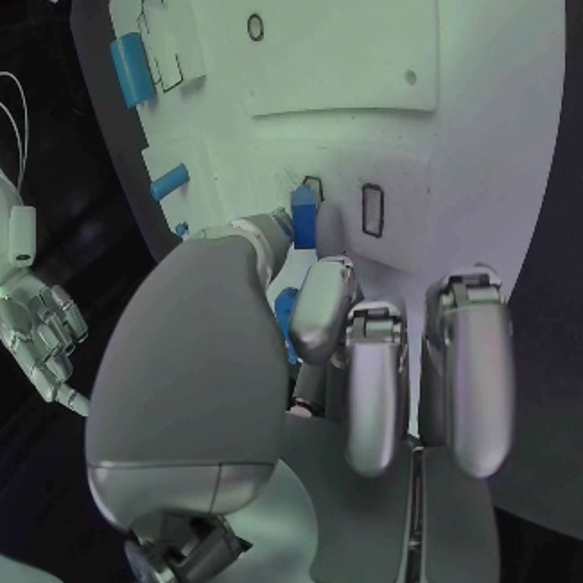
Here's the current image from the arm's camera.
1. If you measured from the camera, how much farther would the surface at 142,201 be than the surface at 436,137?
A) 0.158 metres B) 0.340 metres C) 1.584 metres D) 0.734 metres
B)
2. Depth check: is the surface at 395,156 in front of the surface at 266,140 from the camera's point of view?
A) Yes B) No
A)
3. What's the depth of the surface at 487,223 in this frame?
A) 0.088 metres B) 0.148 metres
A)
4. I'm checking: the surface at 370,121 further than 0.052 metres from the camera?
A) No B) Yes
B)
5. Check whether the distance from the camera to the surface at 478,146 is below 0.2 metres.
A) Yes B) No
A)
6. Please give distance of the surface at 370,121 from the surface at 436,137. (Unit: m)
0.031 metres.
